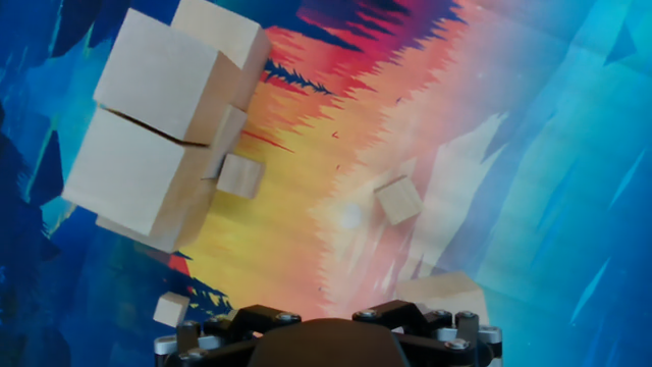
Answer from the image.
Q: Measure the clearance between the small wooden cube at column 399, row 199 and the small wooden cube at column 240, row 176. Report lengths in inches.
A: 3.7 in.
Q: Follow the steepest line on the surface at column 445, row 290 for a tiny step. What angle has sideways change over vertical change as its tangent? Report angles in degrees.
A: 1 deg.
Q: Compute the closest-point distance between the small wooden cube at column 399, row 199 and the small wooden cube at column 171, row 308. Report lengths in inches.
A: 7.3 in.
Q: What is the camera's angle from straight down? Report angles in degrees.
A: 4 deg.
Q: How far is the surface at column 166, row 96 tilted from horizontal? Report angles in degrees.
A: 1 deg.
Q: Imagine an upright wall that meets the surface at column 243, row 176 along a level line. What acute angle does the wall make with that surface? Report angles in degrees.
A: 86 deg.
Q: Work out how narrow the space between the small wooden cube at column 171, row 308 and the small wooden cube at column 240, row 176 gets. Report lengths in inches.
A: 4.0 in.
